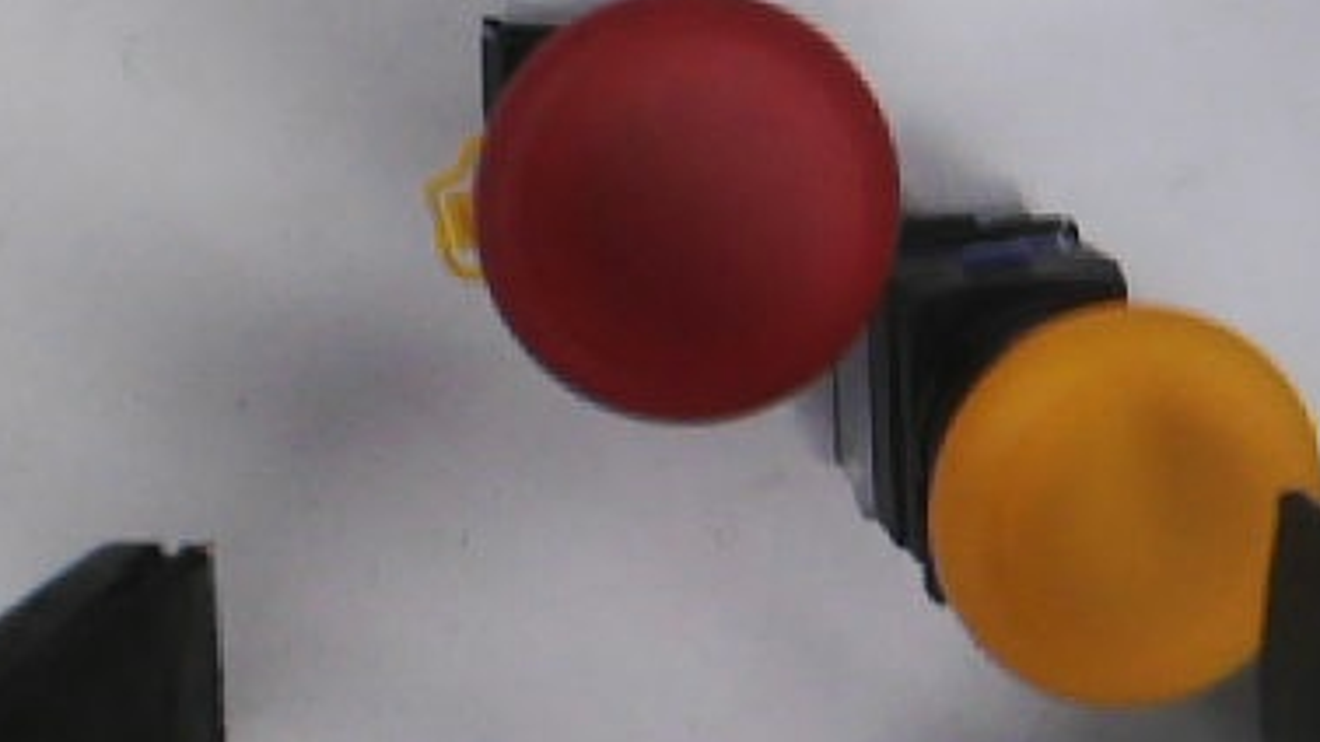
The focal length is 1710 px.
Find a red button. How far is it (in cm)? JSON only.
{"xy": [688, 190], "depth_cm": 15.1}
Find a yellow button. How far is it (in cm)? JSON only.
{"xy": [1125, 453], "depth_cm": 16.1}
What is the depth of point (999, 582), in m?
0.16
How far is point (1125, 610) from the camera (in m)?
0.16
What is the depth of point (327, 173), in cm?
22.0
